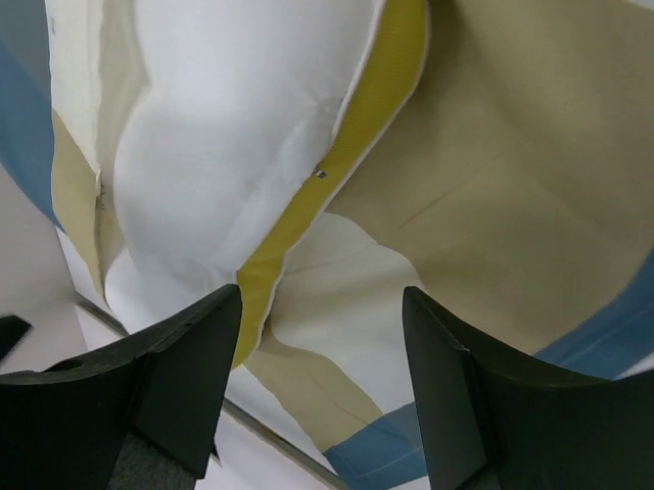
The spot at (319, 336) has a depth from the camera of thirty-four centimetres.
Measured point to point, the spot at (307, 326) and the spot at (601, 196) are twenty-four centimetres apart.
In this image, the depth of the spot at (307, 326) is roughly thirty-four centimetres.
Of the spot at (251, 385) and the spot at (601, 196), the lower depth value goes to the spot at (601, 196).
